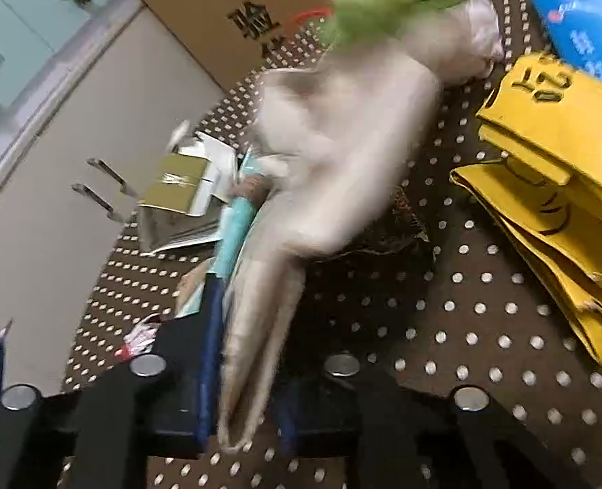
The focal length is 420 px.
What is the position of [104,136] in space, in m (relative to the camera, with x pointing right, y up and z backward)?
(-0.413, 0.222, -0.795)

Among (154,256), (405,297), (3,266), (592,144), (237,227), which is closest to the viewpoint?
(592,144)

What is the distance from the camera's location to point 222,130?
32.0 centimetres

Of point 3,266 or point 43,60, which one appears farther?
point 43,60

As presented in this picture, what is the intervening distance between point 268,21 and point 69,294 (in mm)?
778

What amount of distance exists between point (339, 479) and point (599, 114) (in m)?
0.14

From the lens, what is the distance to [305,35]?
33.7 centimetres

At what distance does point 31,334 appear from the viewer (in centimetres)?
60.9

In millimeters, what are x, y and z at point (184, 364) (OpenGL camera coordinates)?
(-24, -26, -83)

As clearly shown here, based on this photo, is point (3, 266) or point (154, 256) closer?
point (154, 256)

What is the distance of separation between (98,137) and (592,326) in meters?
0.88

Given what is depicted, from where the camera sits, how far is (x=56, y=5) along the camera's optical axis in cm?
77.7

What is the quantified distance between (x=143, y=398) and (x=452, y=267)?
0.397ft

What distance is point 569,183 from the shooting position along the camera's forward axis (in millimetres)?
102

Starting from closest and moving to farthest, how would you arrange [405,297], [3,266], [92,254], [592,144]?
[592,144] < [405,297] < [3,266] < [92,254]

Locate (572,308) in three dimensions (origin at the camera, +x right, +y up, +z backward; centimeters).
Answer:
(8.3, -2.2, -10.8)

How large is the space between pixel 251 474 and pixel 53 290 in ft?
2.18

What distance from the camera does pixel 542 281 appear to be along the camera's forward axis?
0.414 feet

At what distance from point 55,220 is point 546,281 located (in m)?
0.77

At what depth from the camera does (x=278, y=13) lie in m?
0.90

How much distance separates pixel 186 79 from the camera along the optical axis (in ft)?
3.39

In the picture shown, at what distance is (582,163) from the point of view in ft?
0.31
